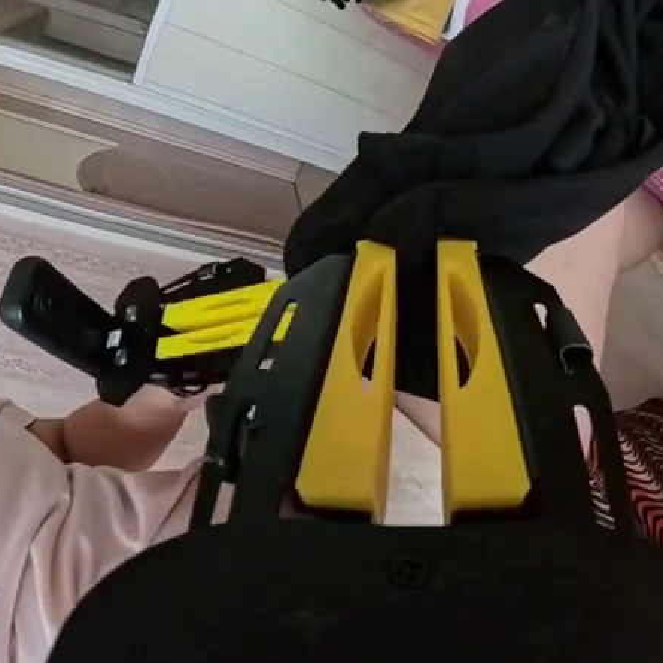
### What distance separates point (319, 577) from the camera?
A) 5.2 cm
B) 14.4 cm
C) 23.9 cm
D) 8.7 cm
A)

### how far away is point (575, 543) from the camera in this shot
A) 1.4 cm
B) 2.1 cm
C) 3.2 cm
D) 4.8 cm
D)

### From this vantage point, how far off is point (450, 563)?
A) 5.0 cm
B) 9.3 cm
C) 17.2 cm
A)

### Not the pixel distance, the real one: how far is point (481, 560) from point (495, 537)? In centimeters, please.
0.4 cm.

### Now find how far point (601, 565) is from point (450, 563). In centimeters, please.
2.0 cm.

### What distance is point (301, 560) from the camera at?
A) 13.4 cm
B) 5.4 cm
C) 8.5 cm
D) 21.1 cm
B)

